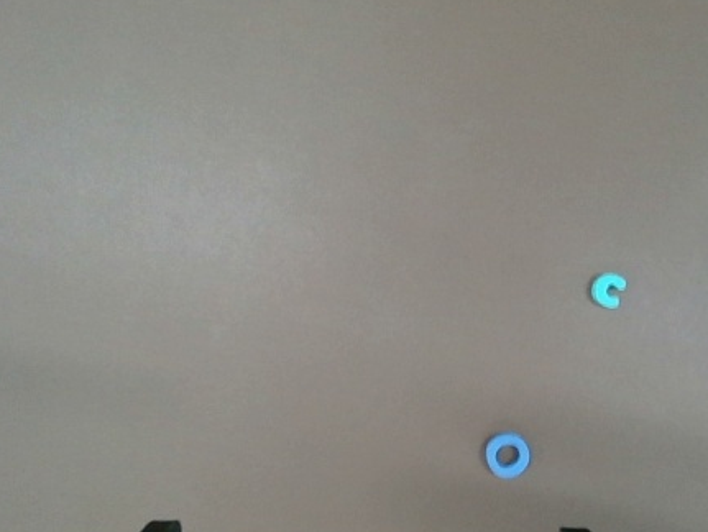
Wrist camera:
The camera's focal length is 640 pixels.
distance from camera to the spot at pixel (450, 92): 0.486 metres
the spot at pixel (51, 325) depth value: 0.491 metres
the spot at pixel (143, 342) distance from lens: 0.487 metres
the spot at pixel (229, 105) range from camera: 0.494 metres
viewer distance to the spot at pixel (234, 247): 0.488 metres
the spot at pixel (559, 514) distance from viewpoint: 0.463 metres
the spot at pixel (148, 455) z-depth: 0.481 metres
